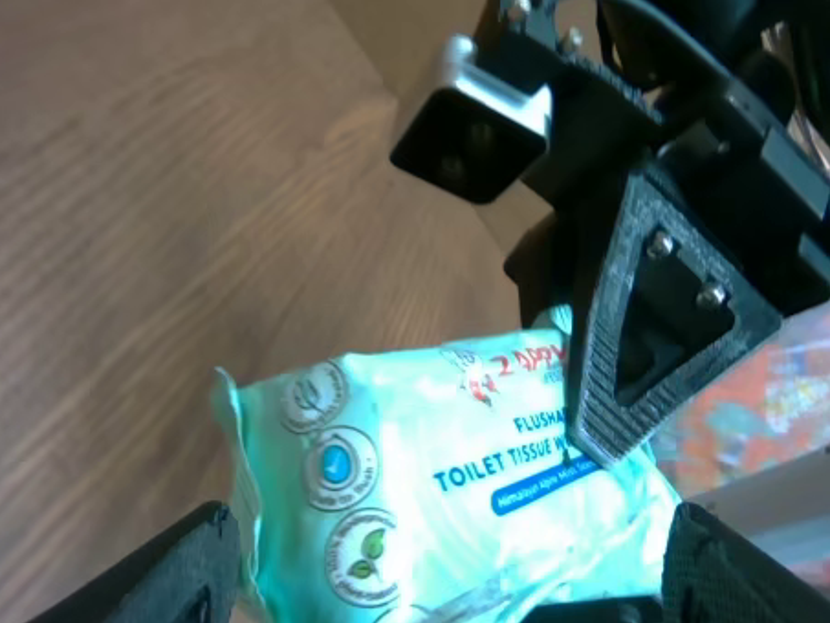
Q1. In the direction the gripper is pointing, how far off is the packet @ (427, 513), in cm? No need to be exact. Spell it out.
A1. one centimetre

